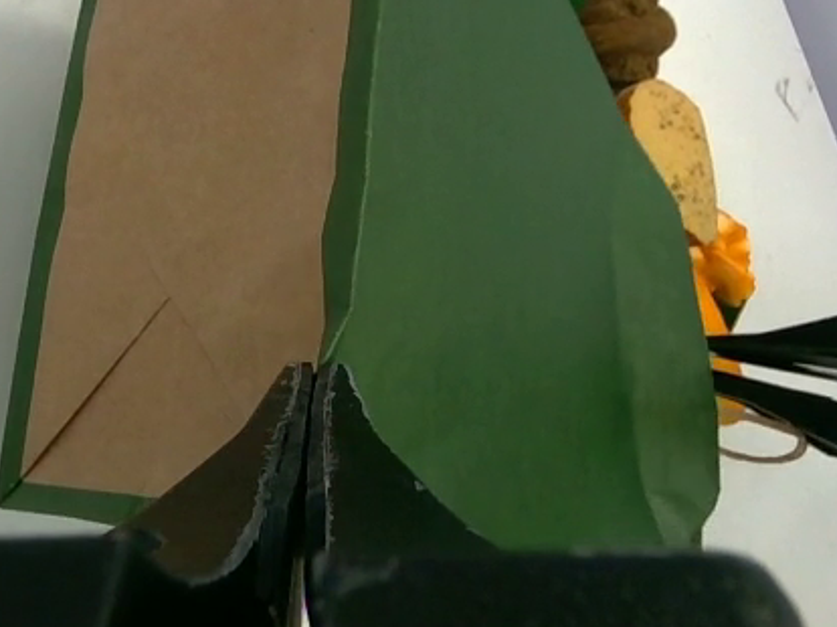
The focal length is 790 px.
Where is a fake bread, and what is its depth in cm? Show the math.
Pixel: (666, 122)
Edges: (644, 82), (717, 215)
Size in the image = sqrt((717 - 644)^2 + (215 - 82)^2) = 152 px
Physical size: about 9.9 cm
Distance = focal length * physical size / size in the image = 790 * 9.9 / 152 = 51.5 cm
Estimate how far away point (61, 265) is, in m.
0.208
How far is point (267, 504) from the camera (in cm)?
8.2
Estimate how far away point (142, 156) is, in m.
0.203
